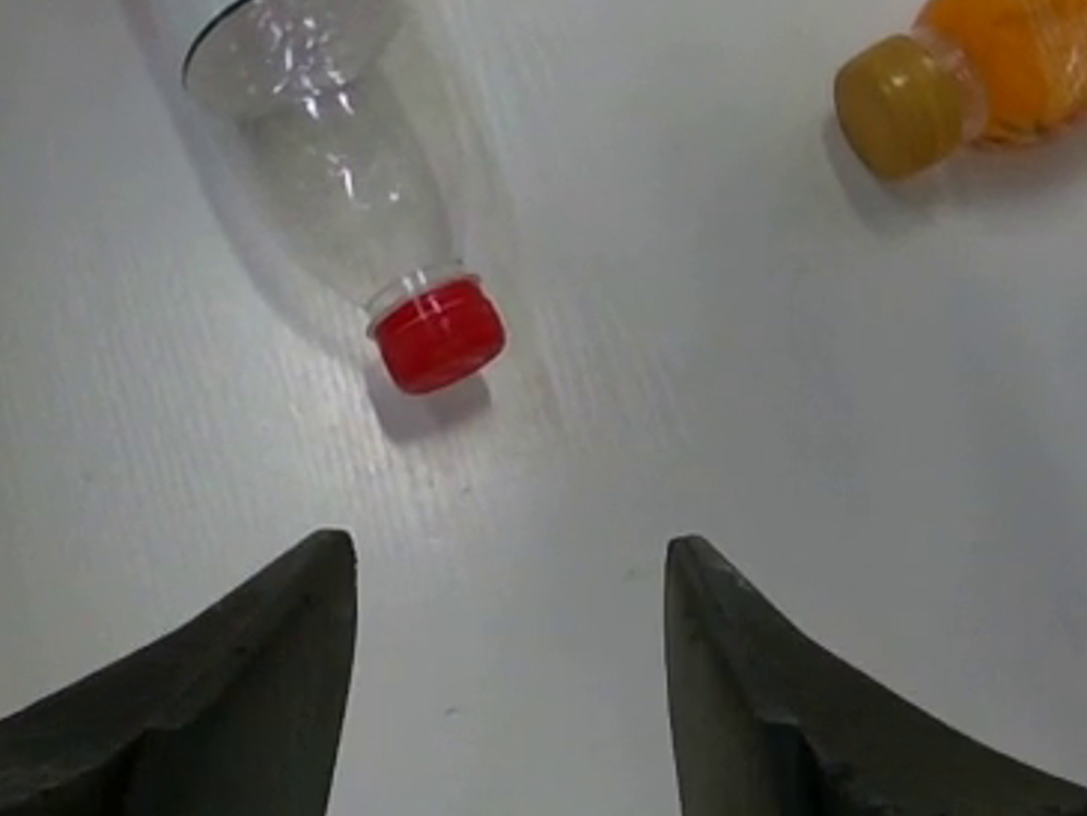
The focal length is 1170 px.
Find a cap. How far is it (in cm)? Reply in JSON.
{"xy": [442, 338], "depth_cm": 29.4}
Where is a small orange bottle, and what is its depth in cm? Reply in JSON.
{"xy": [1031, 40], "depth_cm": 33.2}
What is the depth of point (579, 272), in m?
0.346
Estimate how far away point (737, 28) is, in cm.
37.5
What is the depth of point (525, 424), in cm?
33.3
